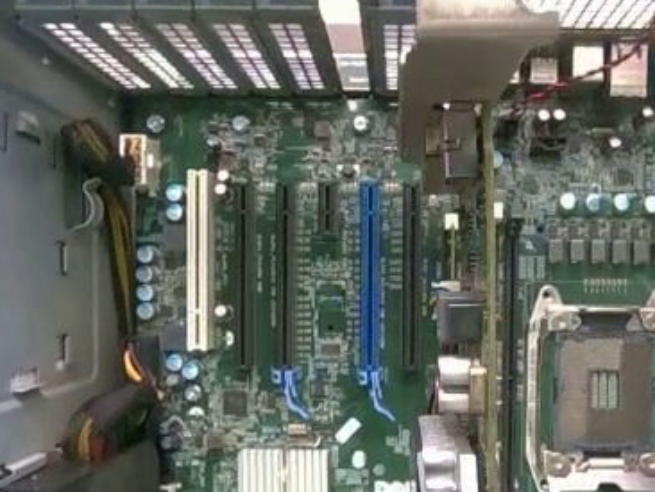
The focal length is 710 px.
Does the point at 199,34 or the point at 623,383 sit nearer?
the point at 199,34

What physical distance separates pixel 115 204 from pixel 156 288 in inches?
1.79

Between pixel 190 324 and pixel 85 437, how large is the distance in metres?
0.075

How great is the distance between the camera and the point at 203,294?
34.1 cm

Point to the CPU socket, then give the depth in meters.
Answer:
[603, 387], 0.330 meters

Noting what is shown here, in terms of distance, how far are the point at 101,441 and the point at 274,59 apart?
0.557ft

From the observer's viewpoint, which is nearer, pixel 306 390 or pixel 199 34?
pixel 199 34

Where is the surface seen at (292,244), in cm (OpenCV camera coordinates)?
(-1.6, 0.0, 35.1)

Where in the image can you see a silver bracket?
(459, 31)

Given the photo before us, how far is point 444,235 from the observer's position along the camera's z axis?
1.126ft

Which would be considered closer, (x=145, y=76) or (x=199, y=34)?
(x=199, y=34)

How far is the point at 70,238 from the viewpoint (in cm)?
31.1

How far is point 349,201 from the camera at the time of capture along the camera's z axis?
349 mm

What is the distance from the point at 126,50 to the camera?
0.970 ft

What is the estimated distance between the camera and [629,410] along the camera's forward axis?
0.326 meters

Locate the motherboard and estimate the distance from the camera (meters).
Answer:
(323,328), 0.347 meters

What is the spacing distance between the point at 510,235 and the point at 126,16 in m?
0.188

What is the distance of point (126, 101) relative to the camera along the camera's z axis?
36.3 centimetres

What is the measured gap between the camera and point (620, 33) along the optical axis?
12.03 inches

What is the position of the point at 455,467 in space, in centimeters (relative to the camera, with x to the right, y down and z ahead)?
(2.4, 4.3, 13.0)
